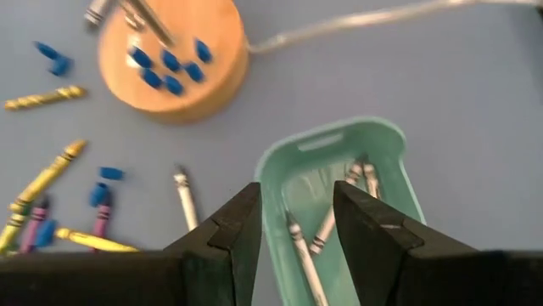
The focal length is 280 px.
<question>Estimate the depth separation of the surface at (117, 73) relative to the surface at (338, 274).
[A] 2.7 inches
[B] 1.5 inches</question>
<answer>[B] 1.5 inches</answer>
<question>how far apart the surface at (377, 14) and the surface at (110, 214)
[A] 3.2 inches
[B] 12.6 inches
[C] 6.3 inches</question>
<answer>[B] 12.6 inches</answer>
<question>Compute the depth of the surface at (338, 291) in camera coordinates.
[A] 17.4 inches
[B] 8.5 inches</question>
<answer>[B] 8.5 inches</answer>
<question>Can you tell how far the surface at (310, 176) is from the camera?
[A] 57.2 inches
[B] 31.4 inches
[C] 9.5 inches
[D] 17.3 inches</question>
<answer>[C] 9.5 inches</answer>
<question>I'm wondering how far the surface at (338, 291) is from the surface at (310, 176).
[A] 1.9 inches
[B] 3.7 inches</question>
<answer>[B] 3.7 inches</answer>
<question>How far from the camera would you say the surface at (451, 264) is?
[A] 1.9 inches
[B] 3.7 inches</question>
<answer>[A] 1.9 inches</answer>
